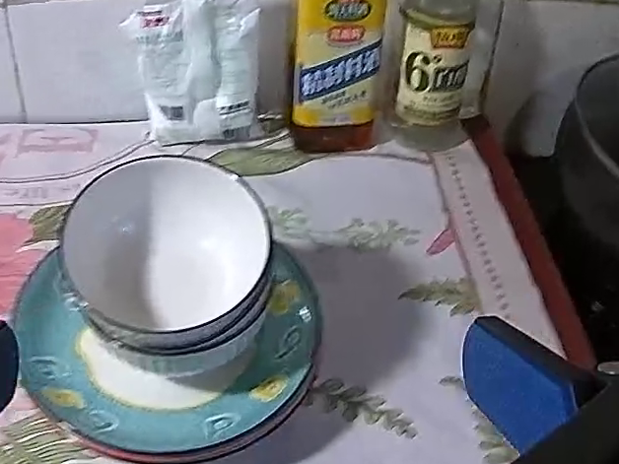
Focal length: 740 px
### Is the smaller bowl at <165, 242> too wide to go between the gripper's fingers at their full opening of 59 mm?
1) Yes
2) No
1) Yes

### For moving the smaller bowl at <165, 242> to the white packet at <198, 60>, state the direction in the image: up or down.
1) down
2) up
2) up

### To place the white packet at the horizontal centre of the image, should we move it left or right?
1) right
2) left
1) right

